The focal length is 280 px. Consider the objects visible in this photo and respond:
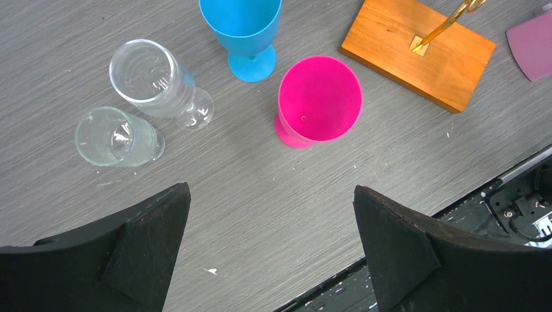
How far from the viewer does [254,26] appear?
0.364 meters

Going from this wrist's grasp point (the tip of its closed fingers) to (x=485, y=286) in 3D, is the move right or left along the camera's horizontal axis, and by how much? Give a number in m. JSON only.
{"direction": "right", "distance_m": 0.046}

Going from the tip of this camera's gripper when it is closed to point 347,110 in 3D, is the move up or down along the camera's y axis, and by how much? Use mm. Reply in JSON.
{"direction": "up", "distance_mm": 67}

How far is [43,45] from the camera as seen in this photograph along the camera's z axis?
1.391 ft

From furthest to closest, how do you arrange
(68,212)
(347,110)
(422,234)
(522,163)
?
(522,163)
(68,212)
(347,110)
(422,234)

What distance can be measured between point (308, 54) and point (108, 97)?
31.4cm

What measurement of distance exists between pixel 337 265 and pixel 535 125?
390 millimetres

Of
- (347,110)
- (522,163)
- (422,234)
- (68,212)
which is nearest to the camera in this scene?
(422,234)

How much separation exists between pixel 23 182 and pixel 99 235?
1.548ft

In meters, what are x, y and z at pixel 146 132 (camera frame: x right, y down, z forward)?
(-0.160, -0.029, 0.345)

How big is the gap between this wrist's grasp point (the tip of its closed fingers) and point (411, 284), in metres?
0.080

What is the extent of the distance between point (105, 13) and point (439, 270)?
0.533 meters

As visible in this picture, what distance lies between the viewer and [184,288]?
1.377ft

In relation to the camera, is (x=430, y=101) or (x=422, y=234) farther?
(x=430, y=101)

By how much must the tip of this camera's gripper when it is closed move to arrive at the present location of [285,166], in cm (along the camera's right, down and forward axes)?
(1.8, -0.3, 28.2)

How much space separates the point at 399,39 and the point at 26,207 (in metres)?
0.614

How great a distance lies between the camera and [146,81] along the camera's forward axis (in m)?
0.280

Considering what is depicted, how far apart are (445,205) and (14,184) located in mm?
658

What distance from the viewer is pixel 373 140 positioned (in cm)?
43.8

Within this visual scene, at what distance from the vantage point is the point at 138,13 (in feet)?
1.415

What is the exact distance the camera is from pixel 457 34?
1.396ft

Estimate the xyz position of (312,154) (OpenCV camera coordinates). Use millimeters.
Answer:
(56, -3, 434)

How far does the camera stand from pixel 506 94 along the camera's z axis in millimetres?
449

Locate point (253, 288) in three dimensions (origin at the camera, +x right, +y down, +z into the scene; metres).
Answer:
(-0.034, 0.199, 0.424)

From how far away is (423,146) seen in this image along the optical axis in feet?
1.446

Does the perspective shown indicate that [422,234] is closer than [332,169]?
Yes
